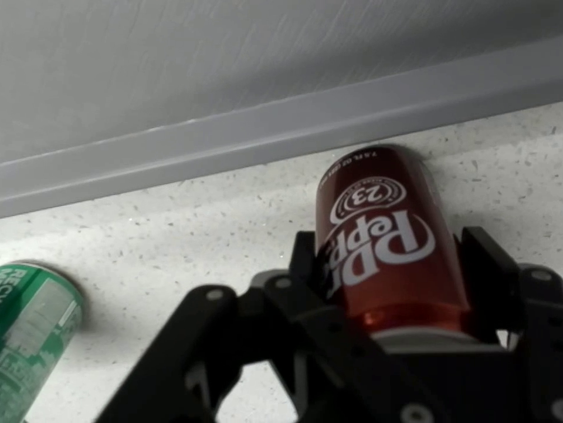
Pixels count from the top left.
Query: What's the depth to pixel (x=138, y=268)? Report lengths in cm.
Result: 24.8 cm.
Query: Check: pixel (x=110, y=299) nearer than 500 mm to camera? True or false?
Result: True.
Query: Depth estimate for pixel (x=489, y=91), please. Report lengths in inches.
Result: 6.2 in.
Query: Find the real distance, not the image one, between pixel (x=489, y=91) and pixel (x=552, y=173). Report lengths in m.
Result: 0.066 m.
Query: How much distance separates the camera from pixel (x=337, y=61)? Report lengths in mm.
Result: 171 mm.
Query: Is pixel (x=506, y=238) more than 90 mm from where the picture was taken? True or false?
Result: True.
